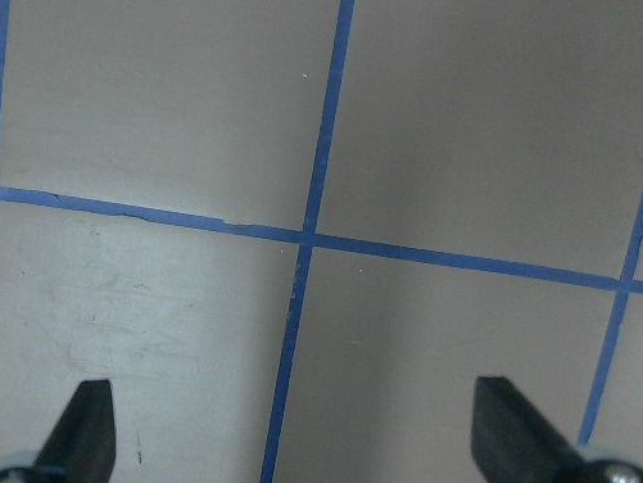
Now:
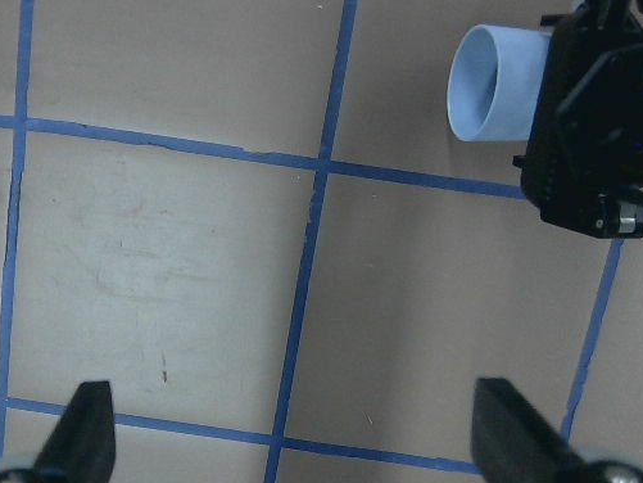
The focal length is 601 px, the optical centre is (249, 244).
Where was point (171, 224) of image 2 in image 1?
[147, 298]
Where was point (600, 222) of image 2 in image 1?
moved
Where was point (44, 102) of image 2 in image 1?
[13, 170]
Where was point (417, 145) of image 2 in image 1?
[406, 219]
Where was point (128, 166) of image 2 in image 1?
[102, 238]
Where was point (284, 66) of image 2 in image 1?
[266, 136]
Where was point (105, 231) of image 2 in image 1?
[77, 305]
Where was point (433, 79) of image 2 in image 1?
[422, 150]
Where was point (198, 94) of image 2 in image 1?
[176, 164]
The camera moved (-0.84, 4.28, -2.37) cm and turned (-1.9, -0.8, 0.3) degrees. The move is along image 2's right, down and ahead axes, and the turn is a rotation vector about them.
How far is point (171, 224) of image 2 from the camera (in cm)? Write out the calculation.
Same point in image 1: (147, 298)
Lens distortion: small
Without the rotation = (147, 298) rotated by (1.9, 0.8, -0.3) degrees = (156, 278)
Disparity in y = 278 − 224 = 54 px
Pixels from centre = 278 − 244 = 34 px
Depth = (focal length × move down − pixels from centre × move ahead) / disparity = (601 × 4.28 − 34 × (-2.37)) / 54 = (2572.28 − (-80.58)) / 54 = 2652.86 / 54 = 49.1 cm
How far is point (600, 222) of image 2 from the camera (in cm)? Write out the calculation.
Same point in image 1: it moved, so can't triangulate
Depth ≈ 29.3 cm
